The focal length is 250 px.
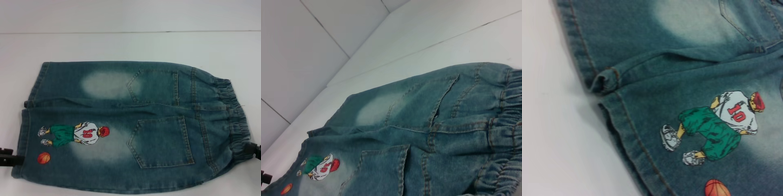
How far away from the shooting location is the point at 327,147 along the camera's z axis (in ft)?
1.724

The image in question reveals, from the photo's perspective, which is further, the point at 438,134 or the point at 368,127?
the point at 368,127

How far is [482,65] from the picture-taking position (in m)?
0.378

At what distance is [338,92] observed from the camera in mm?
841

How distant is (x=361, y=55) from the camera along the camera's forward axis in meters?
1.035

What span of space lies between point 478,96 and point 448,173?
0.112 metres

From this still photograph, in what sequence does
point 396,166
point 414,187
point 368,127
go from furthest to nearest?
point 368,127 → point 396,166 → point 414,187

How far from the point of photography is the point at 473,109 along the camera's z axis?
12.33 inches

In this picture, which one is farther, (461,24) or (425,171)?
(461,24)

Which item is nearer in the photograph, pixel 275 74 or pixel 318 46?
pixel 275 74

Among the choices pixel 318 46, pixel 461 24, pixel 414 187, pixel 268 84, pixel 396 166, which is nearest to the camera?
pixel 414 187

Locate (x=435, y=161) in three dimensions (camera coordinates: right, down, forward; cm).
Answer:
(4.9, 7.4, 29.6)

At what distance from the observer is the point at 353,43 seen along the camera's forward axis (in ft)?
3.771

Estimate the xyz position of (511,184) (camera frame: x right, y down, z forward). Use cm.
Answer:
(10.3, 7.6, 21.9)

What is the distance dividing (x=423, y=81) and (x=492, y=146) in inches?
9.90

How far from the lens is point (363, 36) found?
1.195m

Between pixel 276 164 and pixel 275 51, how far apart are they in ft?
1.421

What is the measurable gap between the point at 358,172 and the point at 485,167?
21.6 centimetres

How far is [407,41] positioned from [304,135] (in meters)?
0.420

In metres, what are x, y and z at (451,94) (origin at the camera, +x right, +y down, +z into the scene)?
(0.088, -0.006, 0.382)

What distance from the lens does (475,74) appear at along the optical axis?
14.87 inches

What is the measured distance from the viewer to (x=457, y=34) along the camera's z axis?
0.561 m

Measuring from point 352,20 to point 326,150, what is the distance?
2.591 feet
